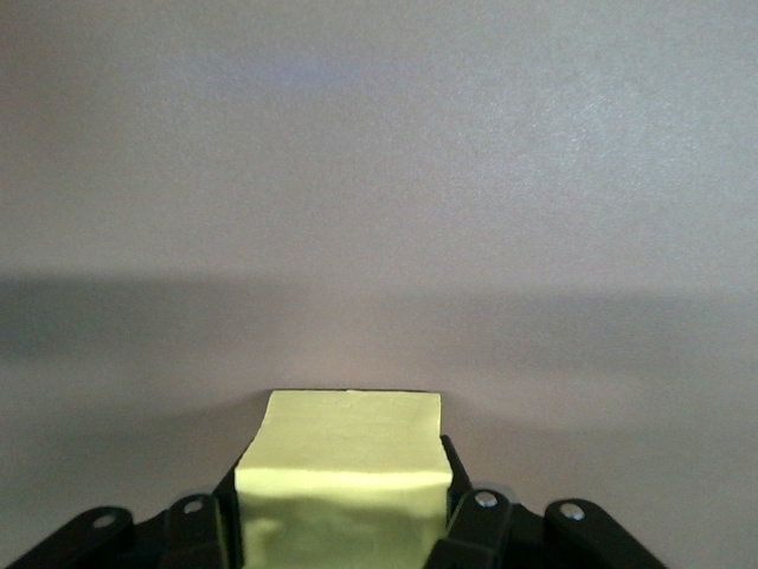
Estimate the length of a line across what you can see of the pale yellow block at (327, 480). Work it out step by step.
True span ≈ 5.7 cm
Endpoints: (236, 480), (450, 480)
Span in pixels = 450 - 236 = 214 px
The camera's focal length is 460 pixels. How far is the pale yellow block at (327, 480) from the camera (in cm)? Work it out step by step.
Depth = focal length × true span / span in pixels = 460 × 5.7 / 214 = 12.3 cm
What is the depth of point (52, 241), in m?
0.170
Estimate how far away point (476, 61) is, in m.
0.167
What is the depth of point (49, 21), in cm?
15.9
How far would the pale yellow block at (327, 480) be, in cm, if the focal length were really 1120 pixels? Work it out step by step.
Depth = focal length × true span / span in pixels = 1120 × 5.7 / 214 = 29.8 cm
